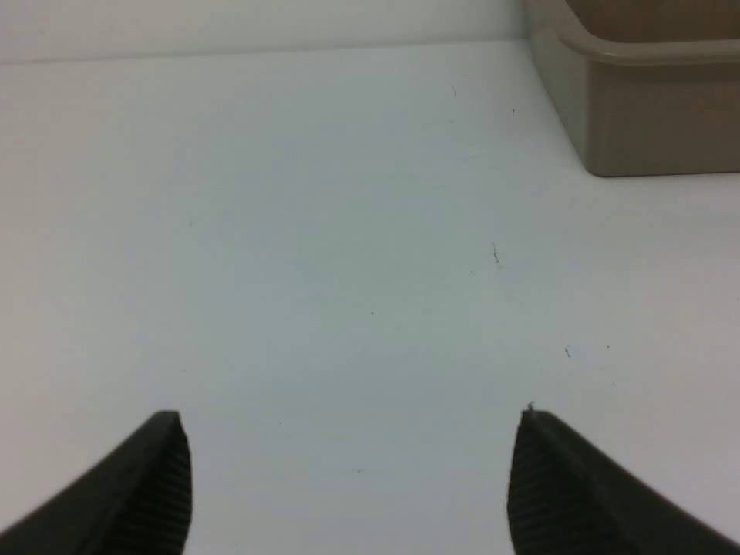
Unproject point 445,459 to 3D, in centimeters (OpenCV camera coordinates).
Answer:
(3.0, 7.2, 27.7)

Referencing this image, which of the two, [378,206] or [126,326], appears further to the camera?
[378,206]

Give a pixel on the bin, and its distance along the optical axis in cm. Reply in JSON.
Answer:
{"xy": [681, 116], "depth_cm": 38.4}

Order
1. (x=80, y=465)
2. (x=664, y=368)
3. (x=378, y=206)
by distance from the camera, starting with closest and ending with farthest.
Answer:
(x=80, y=465), (x=664, y=368), (x=378, y=206)

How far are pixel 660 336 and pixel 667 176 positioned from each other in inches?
5.58

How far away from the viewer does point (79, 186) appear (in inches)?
16.59

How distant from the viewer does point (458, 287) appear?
355 millimetres

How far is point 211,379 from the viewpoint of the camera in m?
0.306

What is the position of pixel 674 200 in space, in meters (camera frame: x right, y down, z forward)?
(0.176, -0.045, 0.414)

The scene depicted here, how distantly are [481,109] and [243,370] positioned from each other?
0.280 metres

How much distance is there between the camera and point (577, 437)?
10.6 cm

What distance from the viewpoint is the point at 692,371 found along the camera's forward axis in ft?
1.034

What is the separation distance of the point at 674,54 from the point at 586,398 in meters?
0.171

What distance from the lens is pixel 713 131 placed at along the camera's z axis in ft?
1.301

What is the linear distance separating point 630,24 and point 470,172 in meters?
0.191

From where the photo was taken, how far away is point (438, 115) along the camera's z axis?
489 millimetres

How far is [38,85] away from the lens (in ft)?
1.713

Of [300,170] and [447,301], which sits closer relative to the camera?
[447,301]
